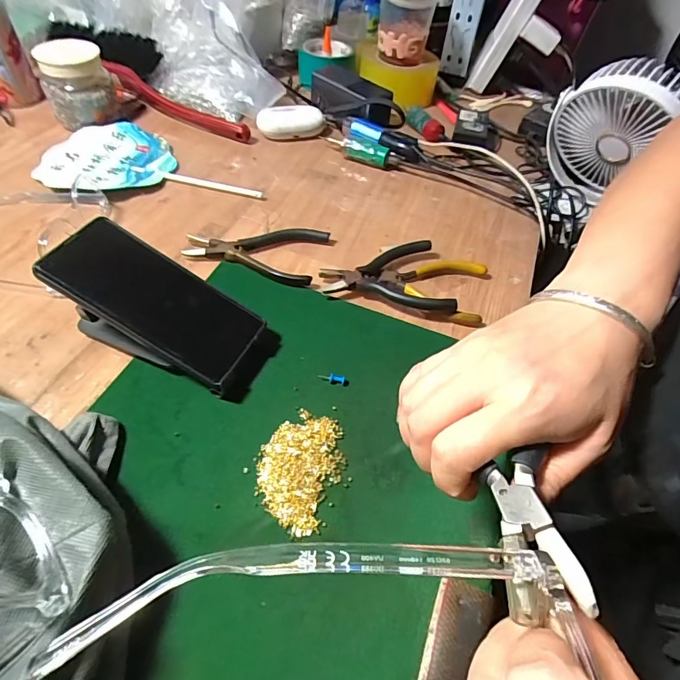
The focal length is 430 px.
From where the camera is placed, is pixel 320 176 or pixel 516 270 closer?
pixel 516 270

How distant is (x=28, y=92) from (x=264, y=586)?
2.386ft

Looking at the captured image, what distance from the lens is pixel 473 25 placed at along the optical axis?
0.685 metres

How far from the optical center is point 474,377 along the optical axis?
0.607 ft

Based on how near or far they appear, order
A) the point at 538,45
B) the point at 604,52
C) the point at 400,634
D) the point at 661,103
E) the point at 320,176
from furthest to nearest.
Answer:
the point at 604,52 → the point at 538,45 → the point at 320,176 → the point at 661,103 → the point at 400,634

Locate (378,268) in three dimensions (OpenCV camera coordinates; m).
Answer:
(0.040, -0.072, 0.435)

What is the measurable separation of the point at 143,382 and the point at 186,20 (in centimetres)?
56.8

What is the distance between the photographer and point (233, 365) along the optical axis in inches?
13.33

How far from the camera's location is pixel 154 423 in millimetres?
331

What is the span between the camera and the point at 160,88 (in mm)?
652

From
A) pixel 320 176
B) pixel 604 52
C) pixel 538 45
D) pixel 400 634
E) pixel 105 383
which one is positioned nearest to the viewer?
pixel 400 634

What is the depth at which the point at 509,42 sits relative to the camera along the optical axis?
2.212 ft

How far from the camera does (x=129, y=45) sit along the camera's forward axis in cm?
63.7

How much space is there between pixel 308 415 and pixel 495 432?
7.55 inches

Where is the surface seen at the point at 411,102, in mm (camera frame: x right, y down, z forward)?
(116, -386, 698)

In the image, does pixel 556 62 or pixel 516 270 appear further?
pixel 556 62

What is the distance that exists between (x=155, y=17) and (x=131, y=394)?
0.611m

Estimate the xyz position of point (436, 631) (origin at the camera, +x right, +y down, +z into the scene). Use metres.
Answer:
(0.058, 0.174, 0.255)

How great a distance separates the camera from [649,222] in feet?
0.688

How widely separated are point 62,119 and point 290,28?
0.407 metres

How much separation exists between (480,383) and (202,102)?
0.624 m

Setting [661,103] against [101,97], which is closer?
[661,103]

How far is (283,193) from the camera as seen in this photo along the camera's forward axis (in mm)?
517
